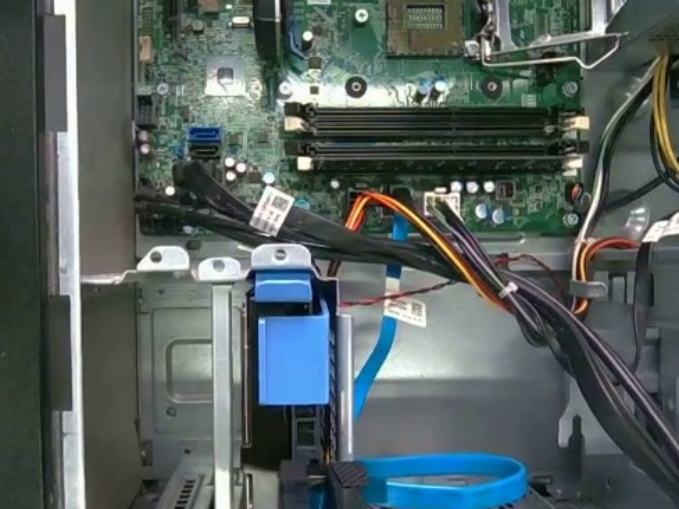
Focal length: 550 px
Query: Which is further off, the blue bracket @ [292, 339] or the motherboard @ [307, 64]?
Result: The motherboard.
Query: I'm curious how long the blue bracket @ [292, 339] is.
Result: About 4.0 cm.
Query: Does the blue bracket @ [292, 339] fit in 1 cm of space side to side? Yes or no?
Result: No.
